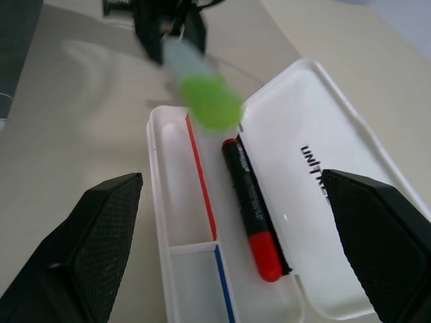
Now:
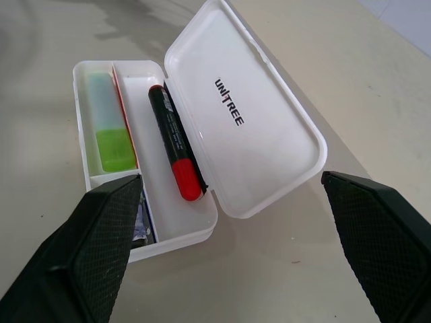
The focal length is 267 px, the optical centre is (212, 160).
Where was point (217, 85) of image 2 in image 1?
[303, 152]
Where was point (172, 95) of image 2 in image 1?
[248, 152]
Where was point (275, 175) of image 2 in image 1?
hidden
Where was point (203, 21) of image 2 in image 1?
[289, 79]
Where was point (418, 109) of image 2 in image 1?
out of view
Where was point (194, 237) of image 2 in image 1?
out of view
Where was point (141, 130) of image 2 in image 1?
[213, 189]
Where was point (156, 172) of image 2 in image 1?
[230, 241]
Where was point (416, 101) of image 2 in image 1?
out of view
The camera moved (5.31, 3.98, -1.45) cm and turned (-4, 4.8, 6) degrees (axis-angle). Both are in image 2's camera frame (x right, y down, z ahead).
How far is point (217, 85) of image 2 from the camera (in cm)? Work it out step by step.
In image 1: (303, 152)
Lens distortion: small
Corrected for the turn = (303, 152) rotated by (4, -4.8, -6) degrees = (277, 126)
Shift in x = 277 - 217 = 60 px
Pixels from centre = 277 - 212 = 65 px
Depth = (focal length × move right - pixels from centre × move ahead) / shift = (267 × 5.31 - 65 × (-1.45)) / 60 = (1417.77 - (-94.25)) / 60 = 1512.02 / 60 = 25.2 cm
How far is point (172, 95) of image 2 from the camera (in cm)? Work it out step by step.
In image 1: (248, 152)
Lens distortion: small
Corrected for the turn = (248, 152) rotated by (4, -4.8, -6) degrees = (224, 131)
Shift in x = 224 - 172 = 52 px
Pixels from centre = 224 - 212 = 12 px
Depth = (focal length × move right - pixels from centre × move ahead) / shift = (267 × 5.31 - 12 × (-1.45)) / 52 = (1417.77 - (-17.4)) / 52 = 1435.17 / 52 = 27.6 cm
